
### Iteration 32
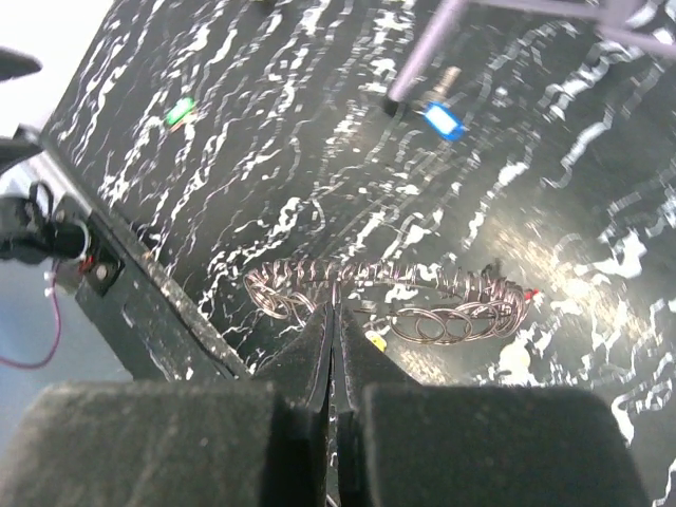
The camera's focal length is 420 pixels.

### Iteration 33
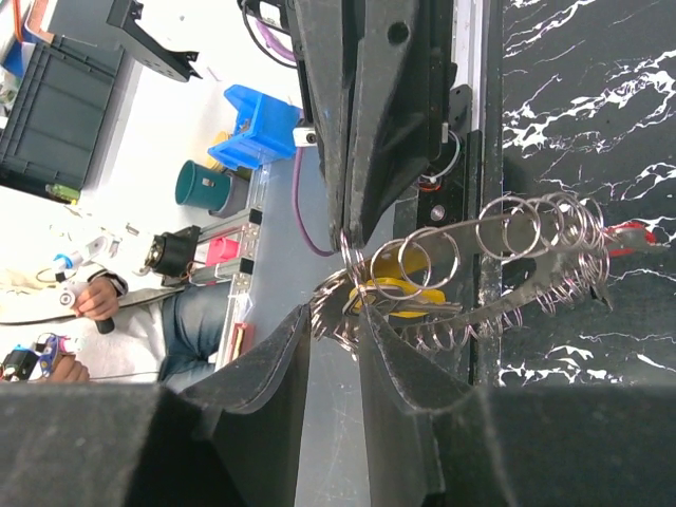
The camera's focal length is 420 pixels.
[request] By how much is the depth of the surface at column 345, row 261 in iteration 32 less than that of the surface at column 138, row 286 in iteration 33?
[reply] 61.4 cm
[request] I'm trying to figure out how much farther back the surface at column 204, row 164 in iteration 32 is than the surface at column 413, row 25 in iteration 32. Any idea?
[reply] 11.1 cm
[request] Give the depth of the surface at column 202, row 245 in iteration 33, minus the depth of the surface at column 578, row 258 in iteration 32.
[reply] 69.4 cm
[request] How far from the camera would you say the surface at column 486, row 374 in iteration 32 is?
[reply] 39.4 cm
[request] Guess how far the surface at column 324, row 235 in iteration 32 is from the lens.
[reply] 48.3 cm
